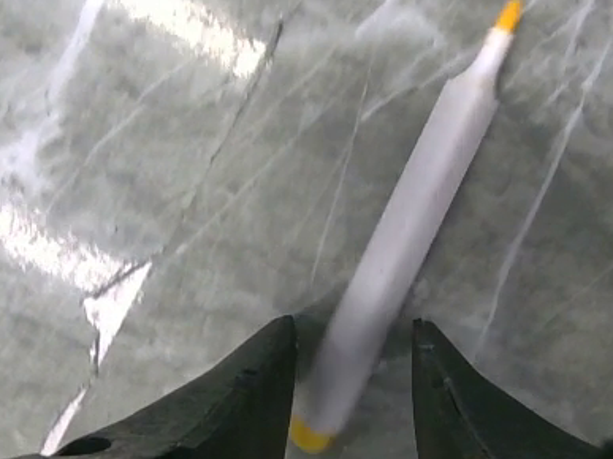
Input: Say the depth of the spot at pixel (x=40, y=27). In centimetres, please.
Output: 13.8 centimetres
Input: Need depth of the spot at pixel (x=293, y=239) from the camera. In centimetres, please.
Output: 14.7 centimetres
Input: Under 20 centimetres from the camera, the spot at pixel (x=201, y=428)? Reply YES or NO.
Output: YES
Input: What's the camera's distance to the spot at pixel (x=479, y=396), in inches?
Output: 3.6 inches
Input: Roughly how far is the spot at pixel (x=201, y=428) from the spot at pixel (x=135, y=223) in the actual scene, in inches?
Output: 2.9 inches
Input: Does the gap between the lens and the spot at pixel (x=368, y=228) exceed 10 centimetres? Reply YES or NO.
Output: YES
